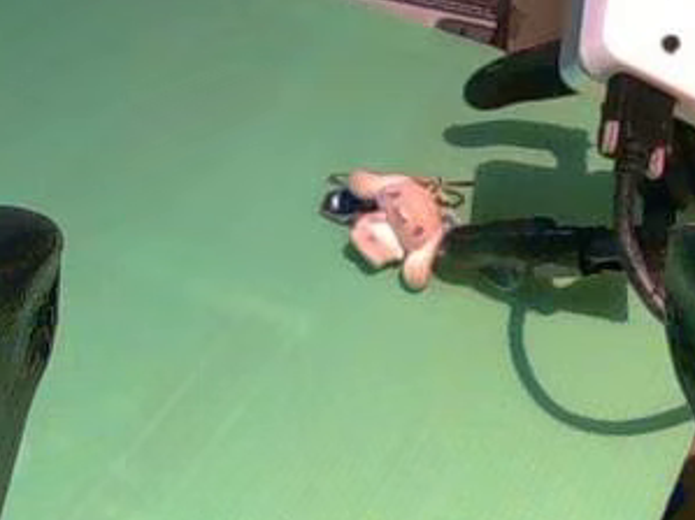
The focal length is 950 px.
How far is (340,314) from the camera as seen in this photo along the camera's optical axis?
15.33 inches

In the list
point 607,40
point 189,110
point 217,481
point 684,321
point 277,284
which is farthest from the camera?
point 189,110

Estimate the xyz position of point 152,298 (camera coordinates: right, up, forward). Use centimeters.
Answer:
(-8.2, -1.6, 39.0)

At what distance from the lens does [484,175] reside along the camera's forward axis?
0.436 m

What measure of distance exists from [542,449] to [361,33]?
24.2 cm

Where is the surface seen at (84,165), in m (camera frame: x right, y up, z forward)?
(-0.124, 0.044, 0.434)

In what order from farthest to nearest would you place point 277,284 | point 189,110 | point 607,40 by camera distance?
point 189,110 → point 277,284 → point 607,40

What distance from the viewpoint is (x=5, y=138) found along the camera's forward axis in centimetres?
44.3

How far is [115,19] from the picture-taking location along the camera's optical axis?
0.498 meters

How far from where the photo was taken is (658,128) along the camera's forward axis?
0.944 feet

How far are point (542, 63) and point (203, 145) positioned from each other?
17.5cm

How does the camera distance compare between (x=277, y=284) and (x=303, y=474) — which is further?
(x=277, y=284)

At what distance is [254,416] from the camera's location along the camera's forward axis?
0.360 metres

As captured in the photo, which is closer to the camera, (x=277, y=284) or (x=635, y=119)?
(x=635, y=119)

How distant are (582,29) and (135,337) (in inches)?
8.13

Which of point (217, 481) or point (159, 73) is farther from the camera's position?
point (159, 73)

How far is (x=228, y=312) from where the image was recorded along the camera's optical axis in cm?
38.7

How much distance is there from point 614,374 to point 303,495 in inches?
5.09

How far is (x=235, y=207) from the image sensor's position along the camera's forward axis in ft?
1.381

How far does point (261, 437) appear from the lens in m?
0.355

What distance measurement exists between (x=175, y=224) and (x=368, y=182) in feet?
0.287

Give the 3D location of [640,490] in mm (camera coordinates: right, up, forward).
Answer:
(102, -81, 349)

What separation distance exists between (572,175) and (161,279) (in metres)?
0.191
